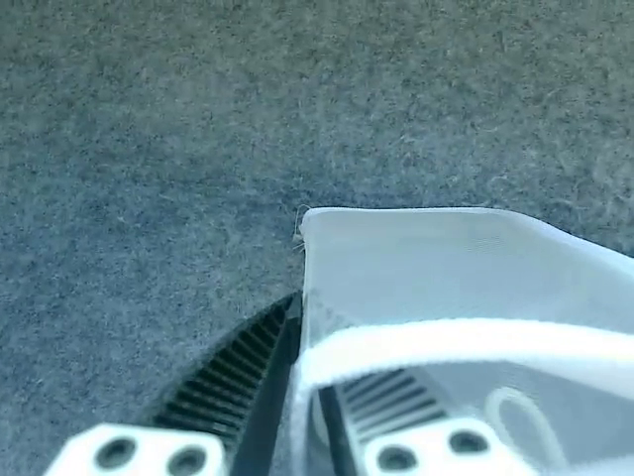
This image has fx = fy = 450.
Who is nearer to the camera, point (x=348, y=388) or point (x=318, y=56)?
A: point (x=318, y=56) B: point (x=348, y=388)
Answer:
B
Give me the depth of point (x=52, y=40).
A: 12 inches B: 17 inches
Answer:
A
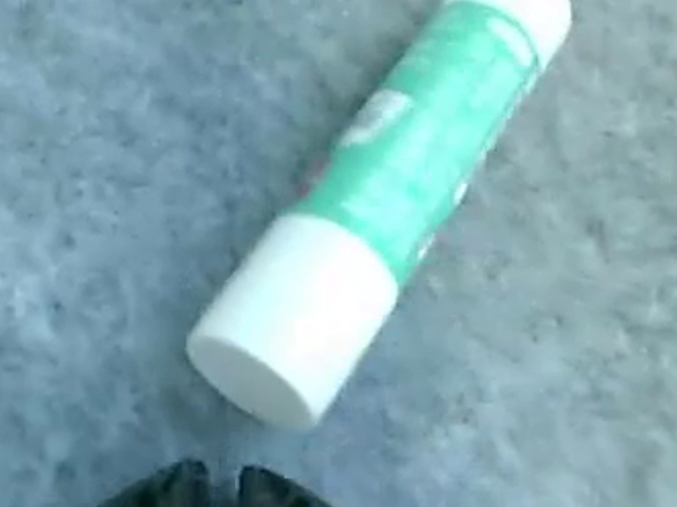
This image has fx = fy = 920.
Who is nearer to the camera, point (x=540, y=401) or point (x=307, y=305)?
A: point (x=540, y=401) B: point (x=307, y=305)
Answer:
B
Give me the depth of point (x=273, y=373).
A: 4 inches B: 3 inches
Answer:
A
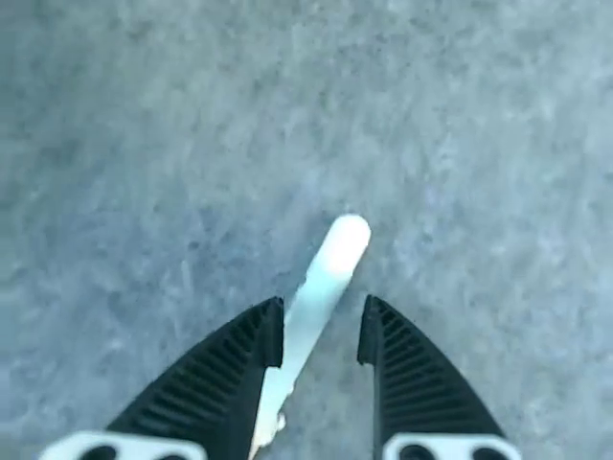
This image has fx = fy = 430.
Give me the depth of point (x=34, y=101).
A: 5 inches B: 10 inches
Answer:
A
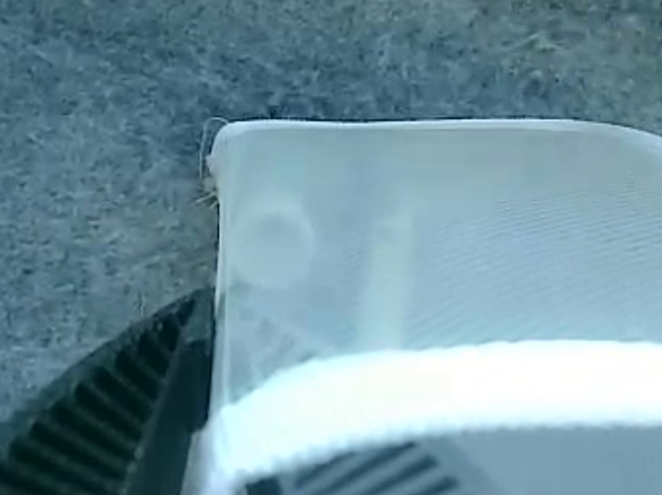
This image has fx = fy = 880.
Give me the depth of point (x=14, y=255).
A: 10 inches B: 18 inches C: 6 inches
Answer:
A
